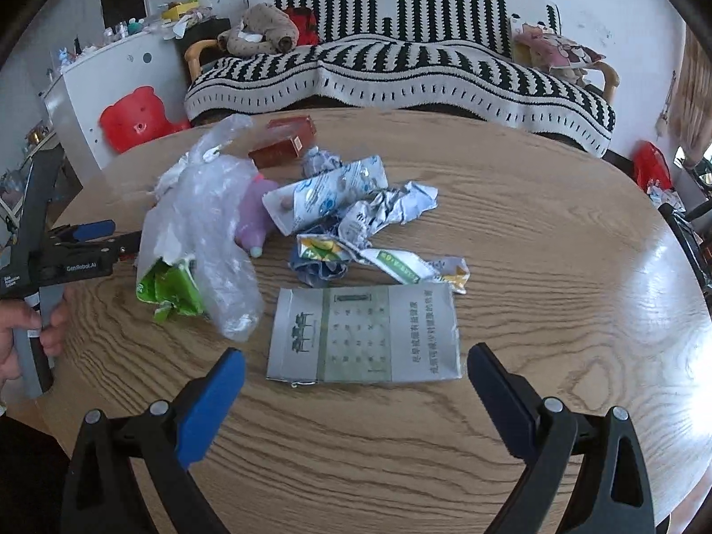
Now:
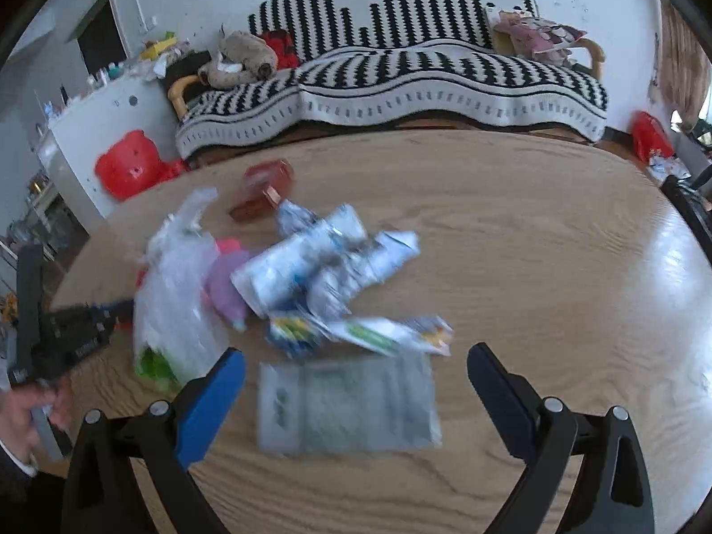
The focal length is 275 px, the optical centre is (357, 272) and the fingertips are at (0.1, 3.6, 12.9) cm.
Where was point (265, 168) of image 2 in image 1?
[288, 122]
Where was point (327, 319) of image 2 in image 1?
[356, 246]
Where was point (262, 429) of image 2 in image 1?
[276, 357]
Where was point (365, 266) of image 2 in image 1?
[396, 203]
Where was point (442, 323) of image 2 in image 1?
[464, 266]
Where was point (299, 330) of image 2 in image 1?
[326, 251]
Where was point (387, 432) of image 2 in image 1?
[412, 361]
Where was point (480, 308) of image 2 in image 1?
[493, 261]
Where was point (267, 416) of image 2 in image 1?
[283, 343]
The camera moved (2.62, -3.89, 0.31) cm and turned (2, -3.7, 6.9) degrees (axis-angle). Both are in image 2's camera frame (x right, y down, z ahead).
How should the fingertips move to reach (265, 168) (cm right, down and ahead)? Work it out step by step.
Match in image 1: (288, 122)
Lens distortion: too large to triangulate
Estimated depth ≈ 30.4 cm
Right of the camera ≈ -11.2 cm
Down from the camera ≈ -12.6 cm
Offset = (right, down, depth) - fingertips = (-11.2, -12.6, 30.4) - (0.1, 3.6, 12.9) = (-11.3, -16.2, 17.5) cm
Is that point where the fingertips would close? no
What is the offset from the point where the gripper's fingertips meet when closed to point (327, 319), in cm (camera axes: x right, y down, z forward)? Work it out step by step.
Match in image 1: (356, 246)
Lens distortion: small
Corrected for the turn = (356, 246) rotated by (-2, 3.7, -6.9) degrees = (371, 255)
Disparity in y = 255 - 319 = -64 px
Pixels from centre = 255 - 272 = -17 px
Depth = (focal length × move down - pixels from centre × move ahead) / disparity = (275 × (-3.89) - (-17) × 0.31) / (-64) = (-1069.75 - (-5.27)) / (-64) = -1064.48 / (-64) = 16.6 cm
Right of the camera = (x - centre x) × depth / focal length = (327 - 357) × 16.6 / 275 = -1.8 cm
Down from the camera = (y - centre y) × depth / focal length = (319 - 272) × 16.6 / 275 = 2.8 cm
Offset = (right, down, depth) - fingertips = (-1.8, 2.8, 16.6) - (0.1, 3.6, 12.9) = (-1.9, -0.8, 3.7) cm
Is that point where the fingertips would close? no
